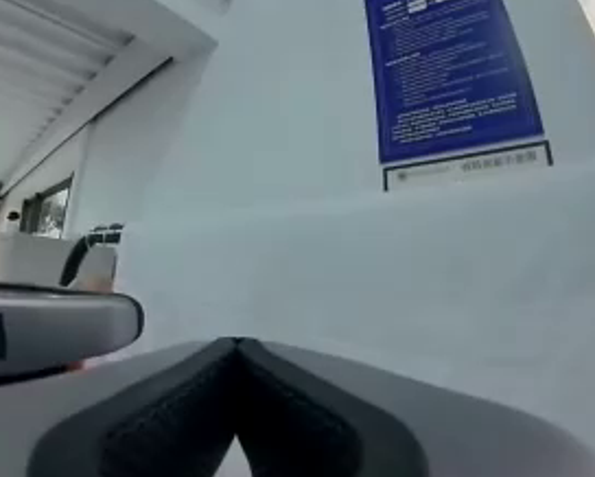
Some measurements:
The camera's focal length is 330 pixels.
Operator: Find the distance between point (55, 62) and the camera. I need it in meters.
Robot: 1.480
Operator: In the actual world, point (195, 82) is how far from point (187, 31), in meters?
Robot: 0.196
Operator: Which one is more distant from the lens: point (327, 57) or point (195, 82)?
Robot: point (195, 82)
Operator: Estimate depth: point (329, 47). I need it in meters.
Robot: 0.758
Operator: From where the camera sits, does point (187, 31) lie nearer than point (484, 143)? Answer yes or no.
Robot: no
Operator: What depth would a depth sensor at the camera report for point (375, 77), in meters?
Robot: 0.669
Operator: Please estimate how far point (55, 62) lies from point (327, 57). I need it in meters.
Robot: 1.784
